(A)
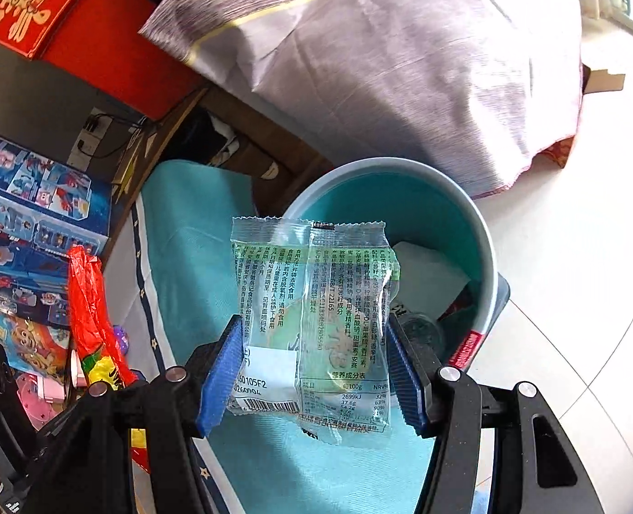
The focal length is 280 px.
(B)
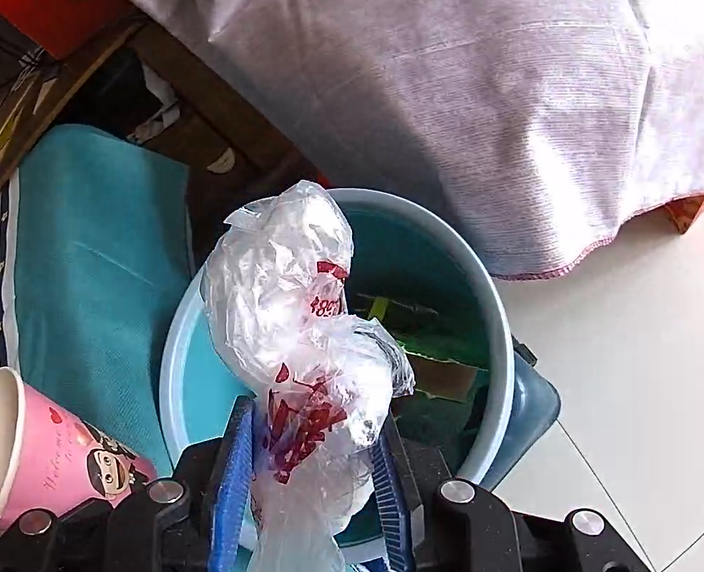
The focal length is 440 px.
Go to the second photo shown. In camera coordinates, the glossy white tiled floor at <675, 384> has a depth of 0.501 m.
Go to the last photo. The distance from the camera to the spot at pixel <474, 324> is 0.264 m.
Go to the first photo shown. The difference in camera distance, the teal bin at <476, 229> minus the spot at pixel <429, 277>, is -0.167 m.
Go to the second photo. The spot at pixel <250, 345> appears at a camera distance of 0.115 m.
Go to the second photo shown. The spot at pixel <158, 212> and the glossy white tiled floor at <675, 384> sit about 0.743 m from each other.
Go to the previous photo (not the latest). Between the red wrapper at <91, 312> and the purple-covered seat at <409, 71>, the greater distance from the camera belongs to the purple-covered seat.
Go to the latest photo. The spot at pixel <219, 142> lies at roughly 0.604 m from the camera.
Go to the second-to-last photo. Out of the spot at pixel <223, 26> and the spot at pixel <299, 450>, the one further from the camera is the spot at pixel <223, 26>.
